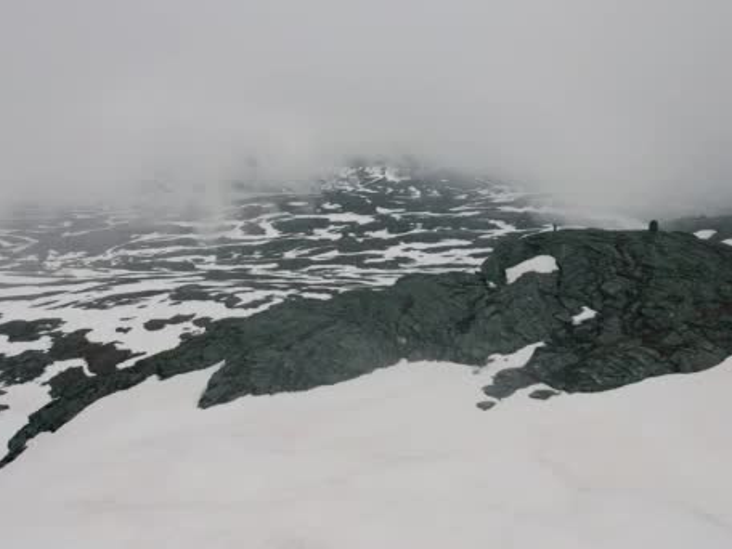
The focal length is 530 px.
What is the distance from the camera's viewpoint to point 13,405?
70491 millimetres

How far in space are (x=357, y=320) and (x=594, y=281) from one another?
51.6 ft

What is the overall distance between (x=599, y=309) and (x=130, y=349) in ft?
236

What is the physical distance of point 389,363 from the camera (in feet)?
100

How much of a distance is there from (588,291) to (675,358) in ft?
26.7

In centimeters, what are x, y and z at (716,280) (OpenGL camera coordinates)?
(2232, -36, -3191)

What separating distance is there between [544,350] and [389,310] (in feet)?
35.5

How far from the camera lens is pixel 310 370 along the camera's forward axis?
98.4ft

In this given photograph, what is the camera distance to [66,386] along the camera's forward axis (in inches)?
2937

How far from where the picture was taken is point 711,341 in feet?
87.0

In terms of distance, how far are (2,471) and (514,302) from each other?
27.8 m

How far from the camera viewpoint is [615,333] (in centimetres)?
2857

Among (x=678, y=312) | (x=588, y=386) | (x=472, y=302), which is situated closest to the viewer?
(x=588, y=386)

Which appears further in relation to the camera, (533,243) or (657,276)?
(533,243)

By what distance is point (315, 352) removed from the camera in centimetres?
3132

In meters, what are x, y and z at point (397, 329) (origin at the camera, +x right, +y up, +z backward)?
(1.99, -3.44, -32.86)

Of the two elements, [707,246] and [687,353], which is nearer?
[687,353]

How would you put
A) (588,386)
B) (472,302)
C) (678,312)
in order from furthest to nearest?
(472,302) → (678,312) → (588,386)

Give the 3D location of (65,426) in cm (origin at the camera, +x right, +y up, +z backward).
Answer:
(-1594, -809, -2970)

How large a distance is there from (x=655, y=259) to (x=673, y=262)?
3.72 ft

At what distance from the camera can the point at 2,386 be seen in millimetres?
76923

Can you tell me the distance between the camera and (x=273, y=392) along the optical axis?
2862 cm

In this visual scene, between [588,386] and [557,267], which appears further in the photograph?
[557,267]
